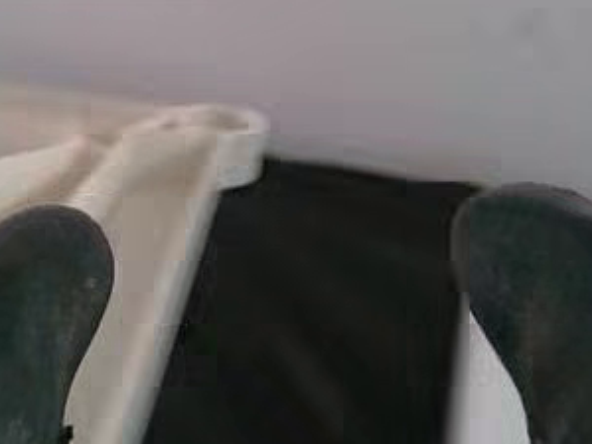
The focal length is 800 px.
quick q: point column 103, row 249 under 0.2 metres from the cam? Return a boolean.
true

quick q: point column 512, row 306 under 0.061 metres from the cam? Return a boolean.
false

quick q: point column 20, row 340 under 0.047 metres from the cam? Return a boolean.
false

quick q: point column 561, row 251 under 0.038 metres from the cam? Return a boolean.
false

